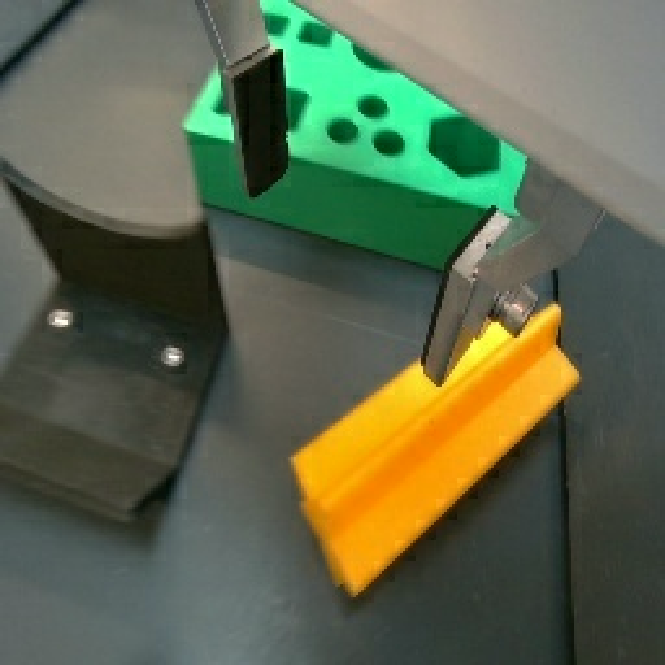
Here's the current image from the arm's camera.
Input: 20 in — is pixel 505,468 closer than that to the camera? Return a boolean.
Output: True
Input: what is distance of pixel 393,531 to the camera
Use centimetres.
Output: Its depth is about 17.8 cm.
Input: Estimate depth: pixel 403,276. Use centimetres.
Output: I'd estimate 28.7 cm.
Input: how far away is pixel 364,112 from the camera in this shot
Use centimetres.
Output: It's about 30.0 cm away.
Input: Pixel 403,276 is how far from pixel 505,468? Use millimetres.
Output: approx 115 mm
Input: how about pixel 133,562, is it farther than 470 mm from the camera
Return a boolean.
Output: False
